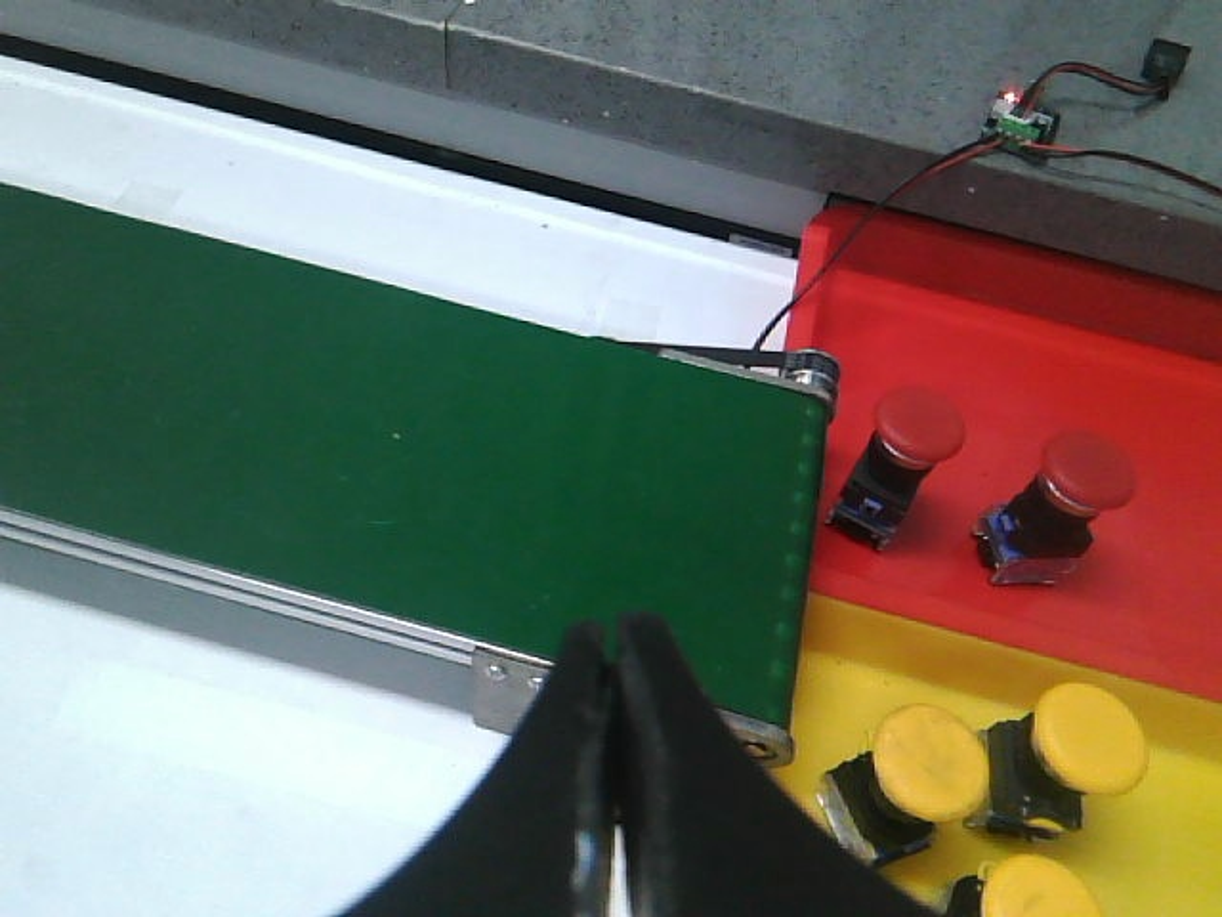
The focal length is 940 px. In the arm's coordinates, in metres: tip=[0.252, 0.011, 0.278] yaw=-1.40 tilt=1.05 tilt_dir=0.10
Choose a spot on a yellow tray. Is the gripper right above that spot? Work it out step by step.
Yellow tray: pixel (839, 671)
Going straight down, the gripper lands: below the picture
Error right in the picture ≈ 0.124 m
Error up in the picture ≈ 0.129 m
Picture right, in the arm's axes = (cos(yaw), sin(yaw)) = (cos(-1.40), sin(-1.40)) = (0.170, -0.985)
Picture up, in the arm's axes = (-sin(yaw), cos(yaw)) = (0.985, 0.170)
Move = error right · picture right + error up · picture up = 0.124 · (0.170, -0.985) + 0.129 · (0.985, 0.170) = (0.148, -0.100) m
New position = tip + move = (0.252, 0.011) + (0.148, -0.100) = (0.400, -0.089) m
Length of the move = √(0.148² + (-0.100)²) = 0.179 m
Lined up (within 0.02 m)? 0.179 ≥ 0.02, so no
